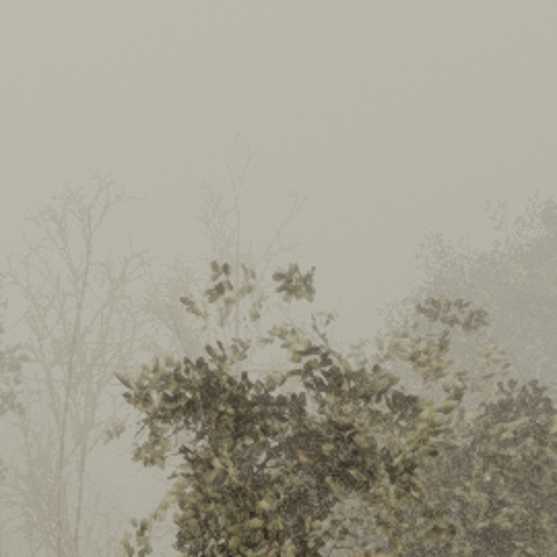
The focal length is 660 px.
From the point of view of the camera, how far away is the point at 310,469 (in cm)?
630

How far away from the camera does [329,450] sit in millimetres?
6295

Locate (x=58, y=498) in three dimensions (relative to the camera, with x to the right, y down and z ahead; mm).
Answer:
(-5472, 5435, 15522)

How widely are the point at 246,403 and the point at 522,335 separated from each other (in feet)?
59.3

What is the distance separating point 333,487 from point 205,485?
3.76 ft

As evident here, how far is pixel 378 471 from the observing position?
17.6 ft

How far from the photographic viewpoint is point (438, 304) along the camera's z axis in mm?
9616

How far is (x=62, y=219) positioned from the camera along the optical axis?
15260 millimetres

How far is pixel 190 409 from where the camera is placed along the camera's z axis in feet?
17.7

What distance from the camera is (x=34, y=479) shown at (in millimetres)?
15638

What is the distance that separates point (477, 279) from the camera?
22.7 meters

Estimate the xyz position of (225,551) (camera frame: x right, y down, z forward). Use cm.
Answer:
(-45, 214, 515)

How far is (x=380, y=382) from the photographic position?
6.38 metres

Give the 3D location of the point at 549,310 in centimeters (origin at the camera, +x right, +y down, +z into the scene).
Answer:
(875, 111, 2403)
